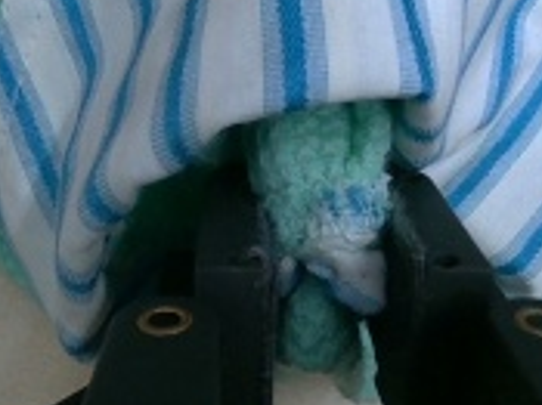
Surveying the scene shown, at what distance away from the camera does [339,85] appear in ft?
0.240

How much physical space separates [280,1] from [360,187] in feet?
0.088

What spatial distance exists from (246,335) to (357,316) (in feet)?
0.074

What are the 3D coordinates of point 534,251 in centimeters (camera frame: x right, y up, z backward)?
(3.9, -0.7, -10.0)

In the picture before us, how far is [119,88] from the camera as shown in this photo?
3.33 inches

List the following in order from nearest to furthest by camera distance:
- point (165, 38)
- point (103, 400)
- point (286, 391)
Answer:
1. point (103, 400)
2. point (165, 38)
3. point (286, 391)

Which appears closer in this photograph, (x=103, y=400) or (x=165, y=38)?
(x=103, y=400)

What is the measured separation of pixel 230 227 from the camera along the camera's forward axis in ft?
0.277

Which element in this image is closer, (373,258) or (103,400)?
(103,400)

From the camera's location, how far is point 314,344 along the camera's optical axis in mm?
93

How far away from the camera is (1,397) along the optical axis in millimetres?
129

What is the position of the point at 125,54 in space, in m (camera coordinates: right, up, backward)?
(-0.019, 0.019, -0.085)

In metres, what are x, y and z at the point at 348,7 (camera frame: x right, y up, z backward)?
(0.008, 0.021, -0.072)

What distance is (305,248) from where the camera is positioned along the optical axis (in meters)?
0.087

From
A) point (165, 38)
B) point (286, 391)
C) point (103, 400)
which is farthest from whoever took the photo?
point (286, 391)

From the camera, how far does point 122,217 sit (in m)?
0.087

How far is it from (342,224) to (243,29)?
28 millimetres

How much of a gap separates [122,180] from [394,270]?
0.035m

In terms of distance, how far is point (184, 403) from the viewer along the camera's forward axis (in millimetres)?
60

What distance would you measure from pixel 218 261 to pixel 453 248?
0.027 meters

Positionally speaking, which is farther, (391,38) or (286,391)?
(286,391)

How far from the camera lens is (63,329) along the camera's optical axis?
3.83 inches
